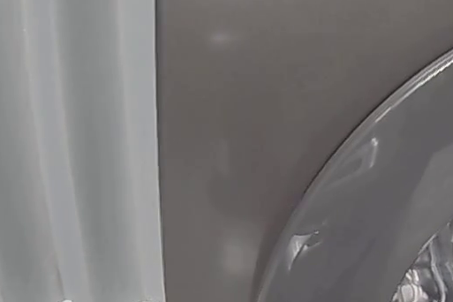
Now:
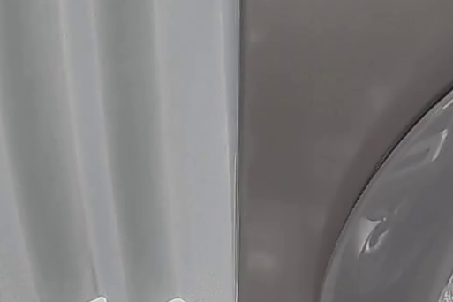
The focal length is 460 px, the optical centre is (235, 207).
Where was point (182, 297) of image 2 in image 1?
[149, 300]
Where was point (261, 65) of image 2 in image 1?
[179, 69]
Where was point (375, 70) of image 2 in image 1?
[309, 72]
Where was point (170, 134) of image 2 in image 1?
[133, 136]
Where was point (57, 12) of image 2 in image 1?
[18, 10]
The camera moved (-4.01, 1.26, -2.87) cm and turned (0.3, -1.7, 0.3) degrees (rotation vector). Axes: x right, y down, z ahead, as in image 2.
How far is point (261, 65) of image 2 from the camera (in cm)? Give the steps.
Match in image 1: (179, 69)
Lens distortion: too large to triangulate
Depth ~ 27.6 cm
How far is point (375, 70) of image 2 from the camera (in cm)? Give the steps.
Match in image 1: (309, 72)
Lens distortion: too large to triangulate
Depth ~ 27.3 cm
